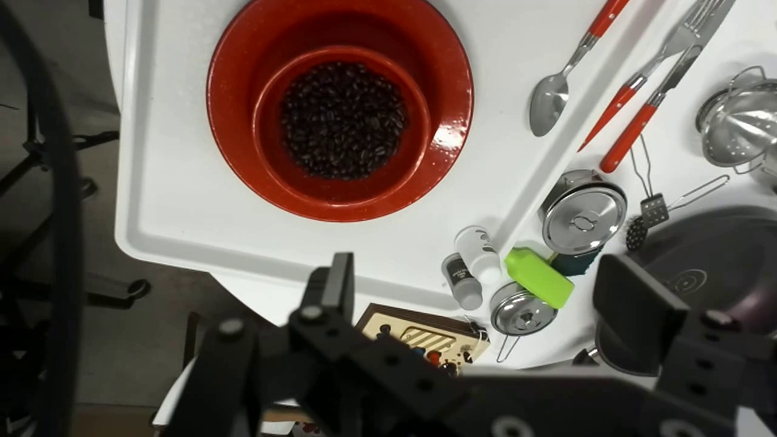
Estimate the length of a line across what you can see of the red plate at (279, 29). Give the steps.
Actual span ≈ 26.3 cm
Edge pixels: (208, 110), (471, 110)
Apparent span = 471 - 208 = 263 px
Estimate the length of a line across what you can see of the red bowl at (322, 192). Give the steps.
Actual span ≈ 17.2 cm
Edge pixels: (252, 129), (430, 122)
Apparent span = √((430 - 252)² + (129 - 122)²) = 178 px
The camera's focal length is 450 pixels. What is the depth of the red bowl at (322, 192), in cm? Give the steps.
Depth = focal length × actual span / apparent span = 450 × 17.2 / 178 = 43.5 cm
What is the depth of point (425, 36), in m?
0.414
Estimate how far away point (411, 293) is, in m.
0.640
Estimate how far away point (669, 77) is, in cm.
48.9
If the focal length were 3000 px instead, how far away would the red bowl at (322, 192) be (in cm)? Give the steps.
Depth = focal length × actual span / apparent span = 3000 × 17.2 / 178 = 289.9 cm
